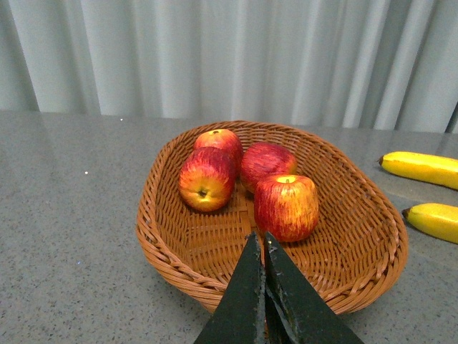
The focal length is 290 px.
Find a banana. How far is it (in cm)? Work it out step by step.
Location: (434, 218)
Opposite edges: (428, 234), (434, 204)
Size in pixels = √((434 - 428)² + (234 - 204)²) = 31 px
Actual size ≈ 3.6 cm
Distance from the camera = focal length × actual size / size in pixels = 290 × 3.6 / 31 = 33.7 cm
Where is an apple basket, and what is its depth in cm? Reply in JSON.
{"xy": [352, 259], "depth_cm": 26.5}
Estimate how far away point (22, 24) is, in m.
0.580
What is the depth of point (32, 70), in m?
0.633
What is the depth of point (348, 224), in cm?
29.8
